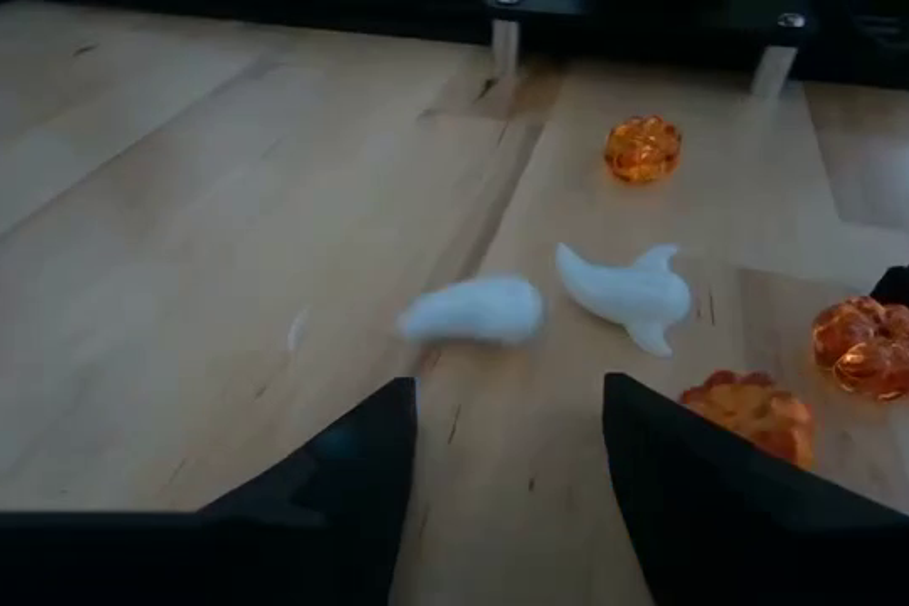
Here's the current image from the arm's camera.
From the camera's perspective on the wrist, up or down to point at the tiny white figurine at (637, 295)?
=> Up.
How far apart sideways are the gripper tips and the tiny white figurine at (637, 295), and in what direction, in inches?
=> Right by 1.3 inches.
How far forward must the end effector still travel before its fingertips come level with the tiny white figurine at (637, 295), in inches?
=> 1.0 inches.
Across and up/down, how far is the Halloween decoration at (879, 350) from where the TCP is pointing, in inches?
=> Right by 2.9 inches / up by 0.4 inches.
How far is the Halloween decoration at (879, 350) from where the picture was taken, in inches?
=> 4.2 inches.
